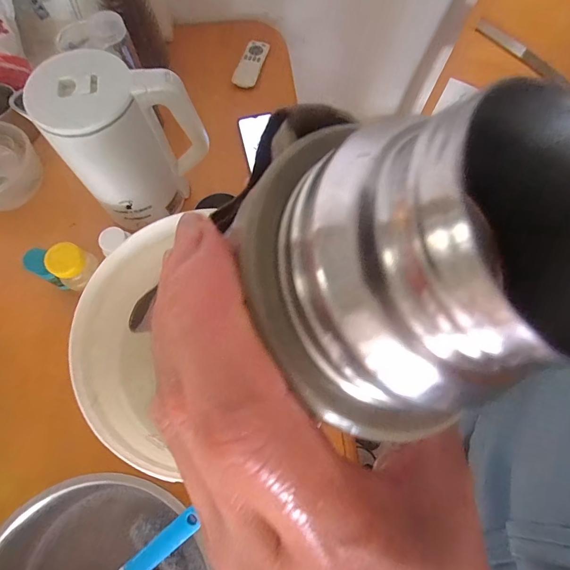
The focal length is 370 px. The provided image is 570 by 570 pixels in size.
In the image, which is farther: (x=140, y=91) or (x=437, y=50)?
(x=437, y=50)

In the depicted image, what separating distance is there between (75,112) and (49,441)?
489mm

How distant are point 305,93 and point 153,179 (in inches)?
33.20

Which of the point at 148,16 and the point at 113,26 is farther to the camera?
the point at 148,16

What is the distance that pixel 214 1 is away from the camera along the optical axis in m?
0.946

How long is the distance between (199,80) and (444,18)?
2.062ft

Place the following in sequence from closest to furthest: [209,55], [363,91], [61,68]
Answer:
1. [61,68]
2. [209,55]
3. [363,91]

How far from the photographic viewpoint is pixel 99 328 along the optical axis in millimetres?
365

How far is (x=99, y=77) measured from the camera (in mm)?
465

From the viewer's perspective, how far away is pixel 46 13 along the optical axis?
0.757 meters

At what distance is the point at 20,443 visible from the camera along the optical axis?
1.861 feet

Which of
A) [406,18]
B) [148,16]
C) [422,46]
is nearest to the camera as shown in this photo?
[148,16]

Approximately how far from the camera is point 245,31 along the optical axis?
812mm

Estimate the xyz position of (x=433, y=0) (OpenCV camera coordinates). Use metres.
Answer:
(0.359, -0.687, 0.901)

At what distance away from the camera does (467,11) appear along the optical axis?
89.8 centimetres

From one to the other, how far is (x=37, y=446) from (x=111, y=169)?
0.436m

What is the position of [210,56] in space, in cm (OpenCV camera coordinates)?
(-15.6, -47.9, 78.4)

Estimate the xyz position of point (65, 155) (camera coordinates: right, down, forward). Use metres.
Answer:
(-0.287, -0.170, 0.489)

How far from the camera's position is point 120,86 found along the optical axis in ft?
1.525

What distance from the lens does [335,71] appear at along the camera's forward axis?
1.170 metres

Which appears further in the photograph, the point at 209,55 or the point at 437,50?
the point at 437,50

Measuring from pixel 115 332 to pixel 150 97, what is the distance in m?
0.301

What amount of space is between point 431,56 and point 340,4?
28.3cm
